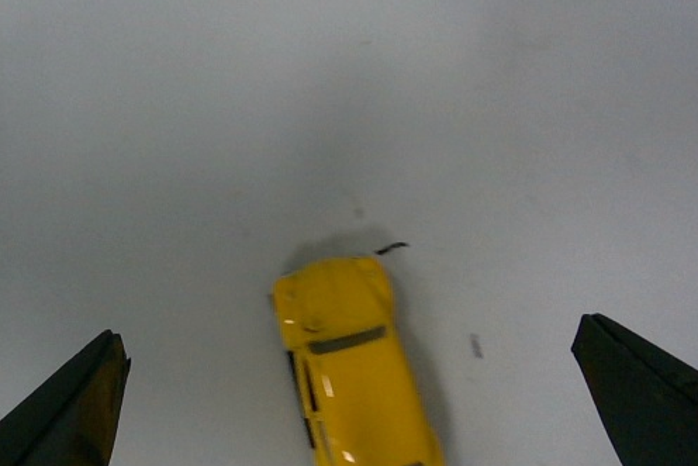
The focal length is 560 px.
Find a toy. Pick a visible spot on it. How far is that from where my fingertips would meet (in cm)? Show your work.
Where the fingertips would meet: pixel (326, 335), depth ≈ 10.0 cm
Toy: pixel (355, 393), depth ≈ 19.2 cm
Ahead = object depth - fingertip depth = 19.2 - 10.0 = 9.2 cm
Right of the fingertips ≈ 1.7 cm
Down from the fingertips ≈ 4.1 cm
Straight-line distance = sqrt(ahead^2 + right^2 + down^2) = sqrt(9.2^2 + 1.7^2 + 4.1^2) = 10.2 cm
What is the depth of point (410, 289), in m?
0.242
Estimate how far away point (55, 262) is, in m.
0.241
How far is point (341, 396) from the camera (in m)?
0.192
